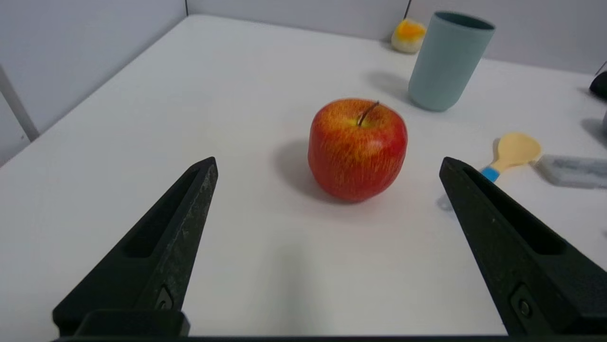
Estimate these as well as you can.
Q: Does the cup at [460, 33] or the apple at [357, 147] sit farther from the camera?
A: cup
Q: How wide does the hand have to open to take the apple at [357, 147]? Measure in millimetres. Number only.
A: 72
